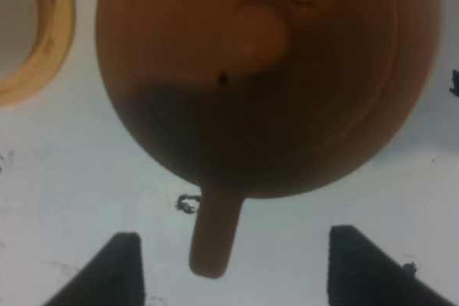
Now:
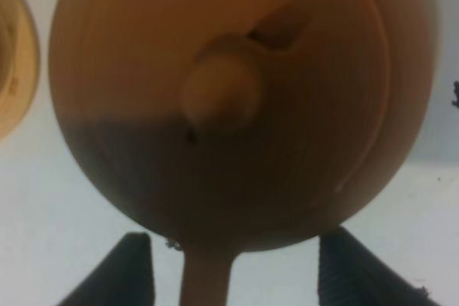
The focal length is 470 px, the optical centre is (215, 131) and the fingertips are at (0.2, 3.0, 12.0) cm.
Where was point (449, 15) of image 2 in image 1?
[452, 7]
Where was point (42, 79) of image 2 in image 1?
[76, 40]
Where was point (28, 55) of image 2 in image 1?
[65, 18]
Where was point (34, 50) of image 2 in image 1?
[71, 13]
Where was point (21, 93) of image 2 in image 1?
[55, 52]
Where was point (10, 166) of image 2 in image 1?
[36, 122]
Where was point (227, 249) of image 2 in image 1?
[238, 191]
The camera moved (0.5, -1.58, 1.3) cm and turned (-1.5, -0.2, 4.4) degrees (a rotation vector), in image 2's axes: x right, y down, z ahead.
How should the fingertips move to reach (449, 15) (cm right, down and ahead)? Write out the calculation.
Same point in image 1: (452, 7)
Lens distortion: small
Corrected for the turn = (452, 7) rotated by (1.5, 0.2, -4.4) degrees = (445, -25)
Disparity in y = -25 − 15 = -40 px
Pixels from centre = -25 − 131 = -156 px
Depth = (focal length × move down − pixels from centre × move ahead) / disparity = (470 × (-1.58) − (-156) × 1.3) / (-40) = (-742.6 − (-202.8)) / (-40) = -539.8 / (-40) = 13.5 cm
Right of the camera = (x − centre x) × depth / focal length = (449 − 215) × 13.5 / 470 = 6.7 cm
Down from the camera = (y − centre y) × depth / focal length = (15 − 131) × 13.5 / 470 = -3.3 cm
Offset = (right, down, depth) − fingertips = (6.7, -3.3, 13.5) − (0.2, 3.0, 12.0) = (6.5, -6.3, 1.5) cm
Between the fingers? no
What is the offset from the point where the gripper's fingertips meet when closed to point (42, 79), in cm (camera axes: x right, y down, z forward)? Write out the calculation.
Same point in image 1: (76, 40)
Lens distortion: small
Corrected for the turn = (76, 40) rotated by (1.5, 0.2, -4.4) degrees = (70, 38)
Disparity in y = 38 − 79 = -41 px
Pixels from centre = 38 − 131 = -93 px
Depth = (focal length × move down − pixels from centre × move ahead) / disparity = (470 × (-1.58) − (-93) × 1.3) / (-41) = (-742.6 − (-120.9)) / (-41) = -621.7 / (-41) = 15.2 cm
Right of the camera = (x − centre x) × depth / focal length = (42 − 215) × 15.2 / 470 = -5.6 cm
Down from the camera = (y − centre y) × depth / focal length = (79 − 131) × 15.2 / 470 = -1.7 cm
Offset = (right, down, depth) − fingertips = (-5.6, -1.7, 15.2) − (0.2, 3.0, 12.0) = (-5.8, -4.7, 3.2) cm
Between the fingers? no
